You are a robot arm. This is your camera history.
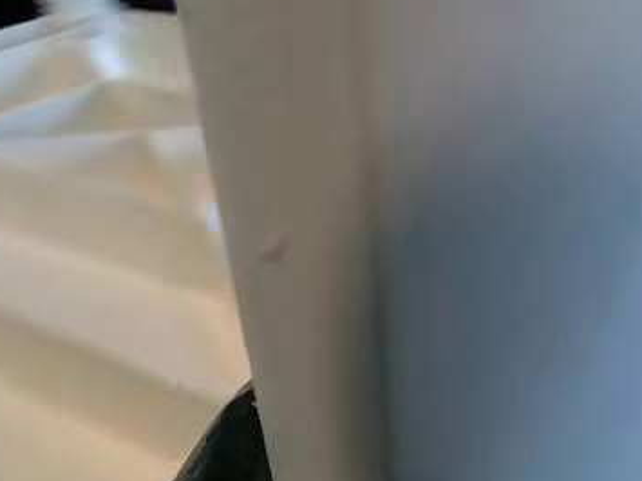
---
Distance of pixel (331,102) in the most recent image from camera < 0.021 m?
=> No
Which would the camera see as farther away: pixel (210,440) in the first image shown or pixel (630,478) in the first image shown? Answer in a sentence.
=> Of pixel (210,440) in the first image shown and pixel (630,478) in the first image shown, the one with the larger depth is pixel (210,440) in the first image shown.
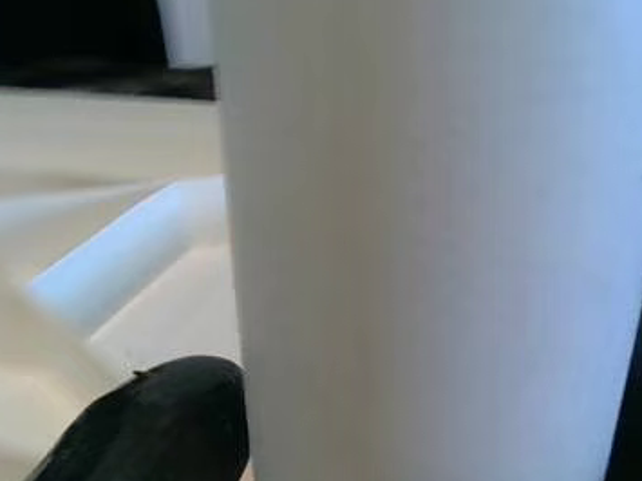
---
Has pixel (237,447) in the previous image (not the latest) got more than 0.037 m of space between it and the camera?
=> Yes
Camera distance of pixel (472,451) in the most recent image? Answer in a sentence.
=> Pixel (472,451) in the most recent image has a depth from the camera of 0.060 m.
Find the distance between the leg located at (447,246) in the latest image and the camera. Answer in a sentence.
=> Along the camera's viewing axis, the leg located at (447,246) in the latest image is 0.055 m out.
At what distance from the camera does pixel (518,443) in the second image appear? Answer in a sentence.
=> The distance from the camera to pixel (518,443) in the second image is 0.060 m.
